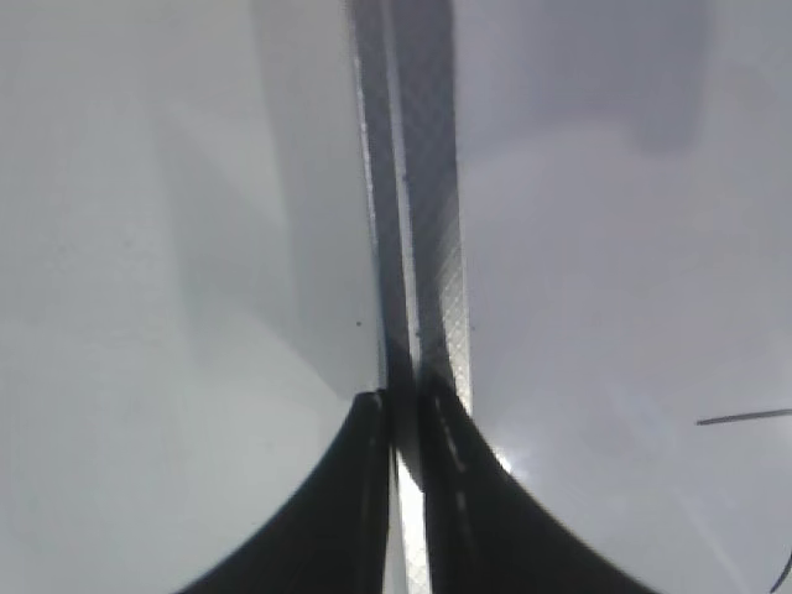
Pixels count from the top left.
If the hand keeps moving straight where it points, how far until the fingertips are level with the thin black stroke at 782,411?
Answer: 0.03 meters
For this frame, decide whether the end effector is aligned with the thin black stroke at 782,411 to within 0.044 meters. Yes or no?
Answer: no
